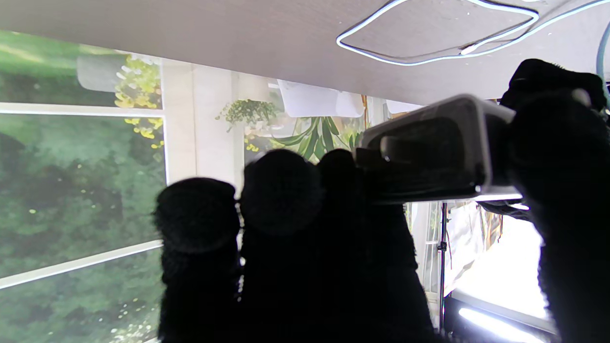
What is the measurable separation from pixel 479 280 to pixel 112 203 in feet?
9.709

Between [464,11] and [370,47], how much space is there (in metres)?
0.118

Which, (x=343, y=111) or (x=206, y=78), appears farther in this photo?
(x=343, y=111)

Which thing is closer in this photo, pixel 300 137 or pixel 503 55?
pixel 503 55

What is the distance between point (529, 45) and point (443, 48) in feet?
0.323

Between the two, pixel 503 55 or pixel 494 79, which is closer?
pixel 503 55

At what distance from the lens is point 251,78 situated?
0.491m

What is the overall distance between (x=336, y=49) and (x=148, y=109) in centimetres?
27.9

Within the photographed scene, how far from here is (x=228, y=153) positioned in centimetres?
48.7

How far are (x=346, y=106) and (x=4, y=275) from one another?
2.186 ft

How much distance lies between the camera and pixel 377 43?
1.061 feet

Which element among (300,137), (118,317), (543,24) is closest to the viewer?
(543,24)

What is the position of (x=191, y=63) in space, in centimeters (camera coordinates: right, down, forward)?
(-17.6, -16.8, 41.9)

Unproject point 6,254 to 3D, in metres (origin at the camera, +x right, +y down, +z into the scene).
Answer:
(-0.356, 0.099, 0.325)

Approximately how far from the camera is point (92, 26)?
0.933ft

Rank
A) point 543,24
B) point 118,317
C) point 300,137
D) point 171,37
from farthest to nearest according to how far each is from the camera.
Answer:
point 300,137
point 118,317
point 171,37
point 543,24

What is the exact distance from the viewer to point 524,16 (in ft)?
0.784

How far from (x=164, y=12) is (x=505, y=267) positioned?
3.112 meters

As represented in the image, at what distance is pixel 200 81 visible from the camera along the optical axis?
0.433 m

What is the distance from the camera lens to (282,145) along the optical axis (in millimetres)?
572

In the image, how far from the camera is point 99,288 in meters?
0.387

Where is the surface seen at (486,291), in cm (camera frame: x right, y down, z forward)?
(165.9, 110.2, 237.7)

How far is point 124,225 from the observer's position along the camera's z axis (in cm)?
39.5
